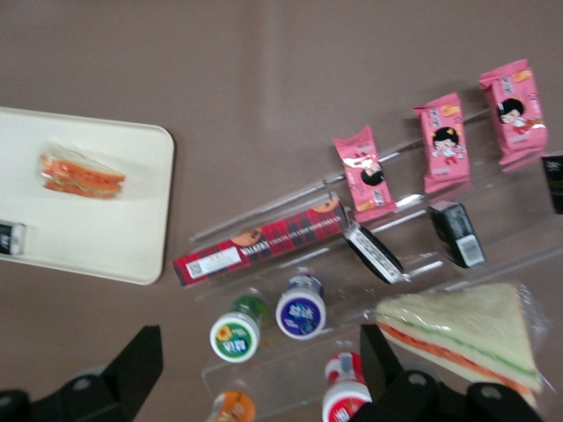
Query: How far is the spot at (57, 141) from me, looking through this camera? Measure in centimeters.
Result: 58.0 cm
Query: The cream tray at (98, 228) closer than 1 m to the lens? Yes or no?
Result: Yes
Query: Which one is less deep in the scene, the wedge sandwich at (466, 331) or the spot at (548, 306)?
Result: The wedge sandwich at (466, 331)
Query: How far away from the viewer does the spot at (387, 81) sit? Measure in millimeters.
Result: 507 mm
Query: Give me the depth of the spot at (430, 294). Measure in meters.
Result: 0.360 m
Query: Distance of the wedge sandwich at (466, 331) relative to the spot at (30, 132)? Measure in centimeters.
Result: 71.5 cm
